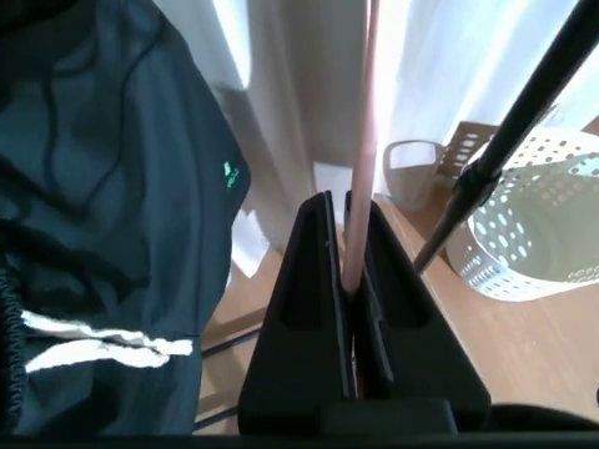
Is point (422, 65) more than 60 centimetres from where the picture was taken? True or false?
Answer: True.
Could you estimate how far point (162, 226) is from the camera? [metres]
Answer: Estimated at 0.335 metres.
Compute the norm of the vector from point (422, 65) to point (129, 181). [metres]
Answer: Approximately 0.596 metres.
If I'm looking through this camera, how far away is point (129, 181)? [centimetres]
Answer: Roughly 29.8 centimetres from the viewpoint.
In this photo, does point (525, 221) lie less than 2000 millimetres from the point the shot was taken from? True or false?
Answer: True.
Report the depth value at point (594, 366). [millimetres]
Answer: Point (594, 366) sits about 1022 millimetres away.
